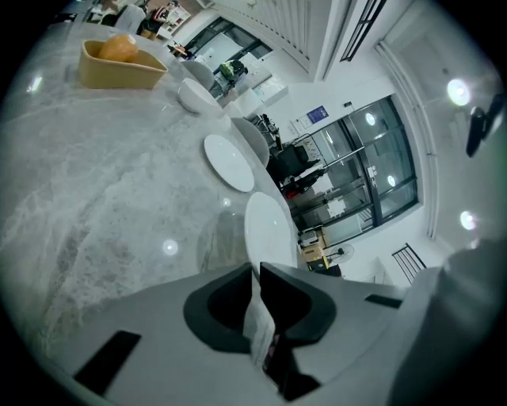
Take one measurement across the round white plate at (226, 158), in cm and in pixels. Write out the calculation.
Actual span ≈ 14.7 cm
Opposite edges: (206, 137), (251, 188)
Span in the image = sqrt((251 - 206)^2 + (188 - 137)^2) = 68 px
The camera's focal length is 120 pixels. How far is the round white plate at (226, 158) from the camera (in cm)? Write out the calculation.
Depth = focal length * actual span / span in the image = 120 * 14.7 / 68 = 25.9 cm
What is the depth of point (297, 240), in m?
3.035
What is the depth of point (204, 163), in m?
0.190
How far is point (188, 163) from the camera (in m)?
0.159
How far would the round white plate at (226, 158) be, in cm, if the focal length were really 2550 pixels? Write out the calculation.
Depth = focal length * actual span / span in the image = 2550 * 14.7 / 68 = 551.2 cm
